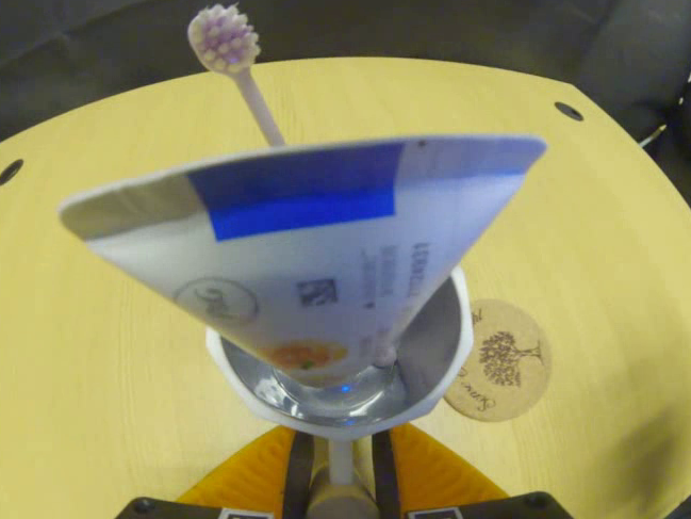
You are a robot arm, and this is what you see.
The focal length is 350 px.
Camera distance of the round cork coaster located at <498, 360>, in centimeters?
22.1

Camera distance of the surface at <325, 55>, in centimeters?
46.0

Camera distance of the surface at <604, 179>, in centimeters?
35.8

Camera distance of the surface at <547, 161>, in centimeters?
35.9

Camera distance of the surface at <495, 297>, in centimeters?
25.2

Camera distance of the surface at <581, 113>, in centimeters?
45.9

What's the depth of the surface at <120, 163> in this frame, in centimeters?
31.8

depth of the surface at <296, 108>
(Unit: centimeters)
37.3

